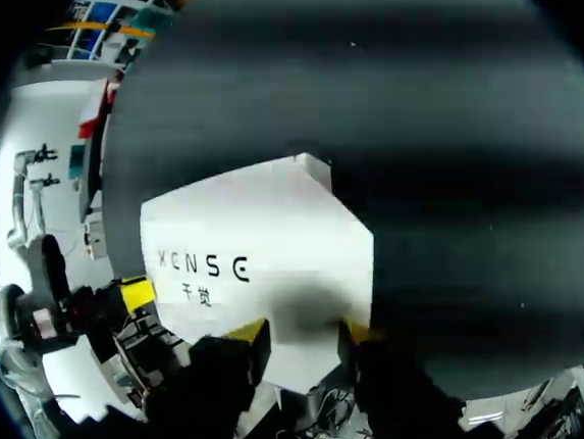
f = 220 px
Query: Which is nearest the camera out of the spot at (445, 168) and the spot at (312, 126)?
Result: The spot at (445, 168).
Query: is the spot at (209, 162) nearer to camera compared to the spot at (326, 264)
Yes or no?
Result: No.
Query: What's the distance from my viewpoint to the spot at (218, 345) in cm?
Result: About 7 cm.
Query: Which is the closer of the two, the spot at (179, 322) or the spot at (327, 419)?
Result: The spot at (179, 322).
